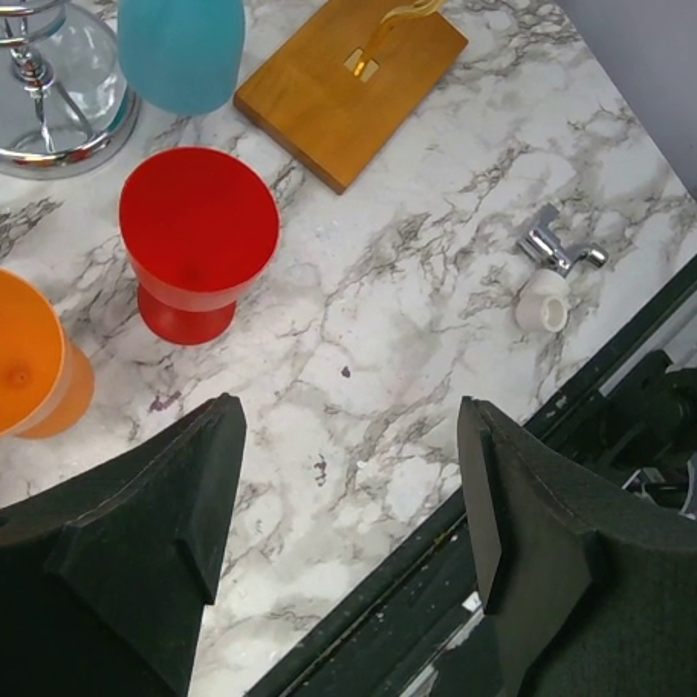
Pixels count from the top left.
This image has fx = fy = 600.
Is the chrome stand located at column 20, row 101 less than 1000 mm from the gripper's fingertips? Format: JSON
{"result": true}

